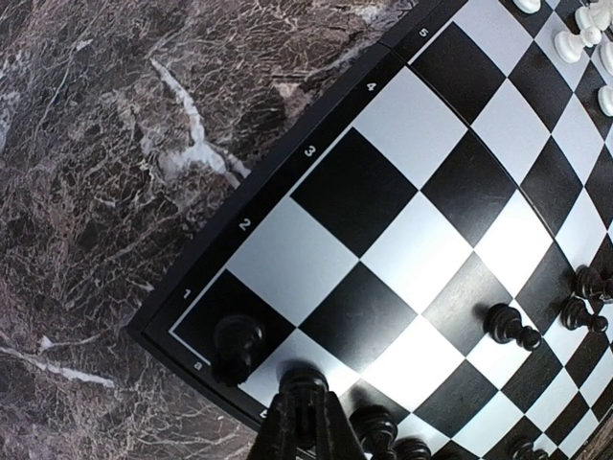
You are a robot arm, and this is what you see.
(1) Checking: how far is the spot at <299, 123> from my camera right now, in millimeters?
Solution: 104
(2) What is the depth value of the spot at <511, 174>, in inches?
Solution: 4.3
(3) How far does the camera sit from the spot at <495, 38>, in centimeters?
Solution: 10.3
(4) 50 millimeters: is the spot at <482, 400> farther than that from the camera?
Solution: Yes
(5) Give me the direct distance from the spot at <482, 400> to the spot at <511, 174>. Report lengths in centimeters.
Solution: 9.8
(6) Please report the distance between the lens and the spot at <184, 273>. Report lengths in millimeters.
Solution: 106
